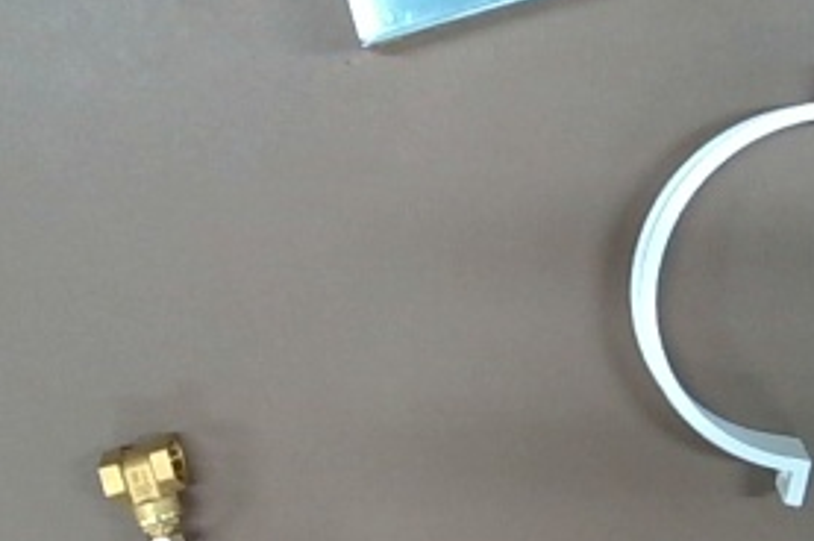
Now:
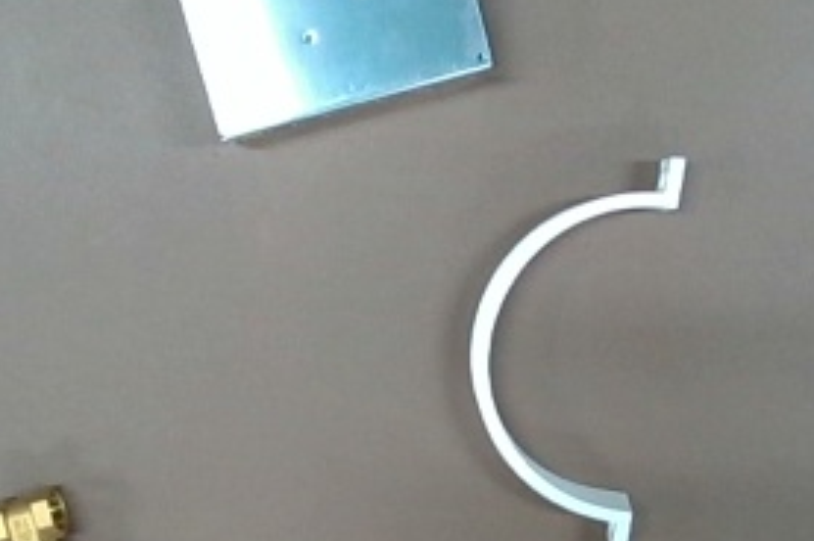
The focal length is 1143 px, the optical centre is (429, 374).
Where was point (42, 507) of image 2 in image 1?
[161, 457]
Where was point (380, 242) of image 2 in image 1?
[533, 161]
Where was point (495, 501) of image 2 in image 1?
[655, 448]
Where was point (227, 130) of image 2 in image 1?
[366, 34]
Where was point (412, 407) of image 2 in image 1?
[566, 345]
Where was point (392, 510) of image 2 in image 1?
[542, 458]
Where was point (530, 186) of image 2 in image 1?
[703, 95]
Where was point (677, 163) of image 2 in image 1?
out of view
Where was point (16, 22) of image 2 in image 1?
out of view
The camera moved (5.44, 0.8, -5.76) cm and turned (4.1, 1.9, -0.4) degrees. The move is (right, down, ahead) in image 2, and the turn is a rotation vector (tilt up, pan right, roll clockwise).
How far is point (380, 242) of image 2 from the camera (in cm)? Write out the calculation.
Same point in image 1: (533, 161)
Lens distortion: small
With the camera's turn undone = (533, 161) rotated by (-4.1, -1.9, 0.4) degrees = (495, 246)
Shift in x = 495 - 380 = 115 px
Pixels from centre = 495 - 429 = 66 px
Depth = (focal length * move right - pixels from centre * move ahead) / shift = (1143 * 5.44 - 66 * (-5.76)) / 115 = (6217.92 - (-380.16)) / 115 = 6598.08 / 115 = 57.4 cm
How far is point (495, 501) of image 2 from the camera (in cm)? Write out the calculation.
Same point in image 1: (655, 448)
Lens distortion: small
With the camera's turn undone = (655, 448) rotated by (-4.1, -1.9, 0.4) degrees = (617, 531)
Shift in x = 617 - 495 = 122 px
Pixels from centre = 617 - 429 = 188 px
Depth = (focal length * move right - pixels from centre * move ahead) / shift = (1143 * 5.44 - 188 * (-5.76)) / 122 = (6217.92 - (-1082.88)) / 122 = 7300.8 / 122 = 59.8 cm
